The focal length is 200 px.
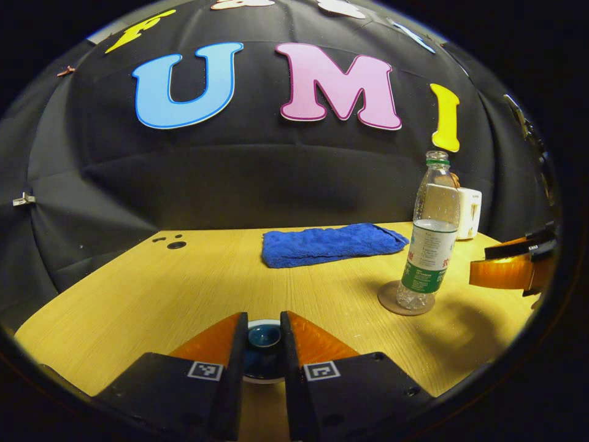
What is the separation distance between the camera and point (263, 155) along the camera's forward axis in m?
0.467

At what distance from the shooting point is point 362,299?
9.85 inches

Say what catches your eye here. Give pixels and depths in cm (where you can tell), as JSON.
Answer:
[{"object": "bottle", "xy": [434, 239]}, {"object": "coaster", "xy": [388, 300], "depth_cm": 23.7}, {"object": "dark teal teacup lid", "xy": [264, 339], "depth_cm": 10.7}]

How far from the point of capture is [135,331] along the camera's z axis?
0.476ft

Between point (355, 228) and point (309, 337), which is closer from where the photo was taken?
point (309, 337)

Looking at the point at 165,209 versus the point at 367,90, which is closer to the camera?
the point at 367,90

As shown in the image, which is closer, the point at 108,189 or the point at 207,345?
the point at 207,345

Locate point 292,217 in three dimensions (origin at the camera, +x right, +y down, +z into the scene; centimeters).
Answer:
(-0.6, -1.3, 56.3)

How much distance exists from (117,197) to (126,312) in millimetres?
493

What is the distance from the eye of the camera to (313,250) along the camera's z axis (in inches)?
15.02

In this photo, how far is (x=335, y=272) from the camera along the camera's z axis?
0.336 meters

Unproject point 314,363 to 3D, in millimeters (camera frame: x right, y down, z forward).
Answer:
(14, 79, 72)

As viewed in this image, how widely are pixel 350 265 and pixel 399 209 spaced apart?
0.361 meters

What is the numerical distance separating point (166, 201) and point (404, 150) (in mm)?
746

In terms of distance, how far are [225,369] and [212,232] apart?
548 mm

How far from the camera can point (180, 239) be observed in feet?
1.651

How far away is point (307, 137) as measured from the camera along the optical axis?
45.8cm

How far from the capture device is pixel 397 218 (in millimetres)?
603
